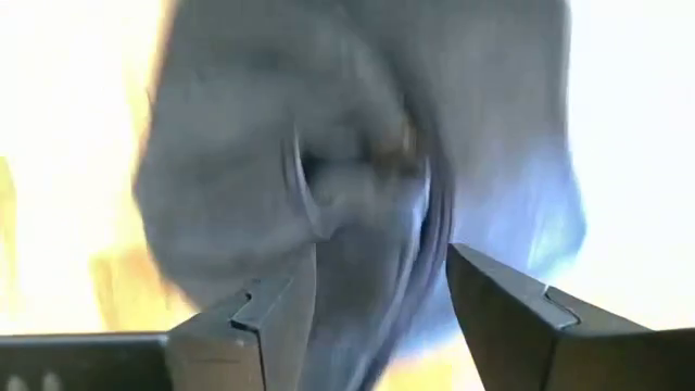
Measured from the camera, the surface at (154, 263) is 18.6 cm away.
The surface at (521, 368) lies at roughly 6.8 cm from the camera.
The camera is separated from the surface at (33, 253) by 18.5 cm.
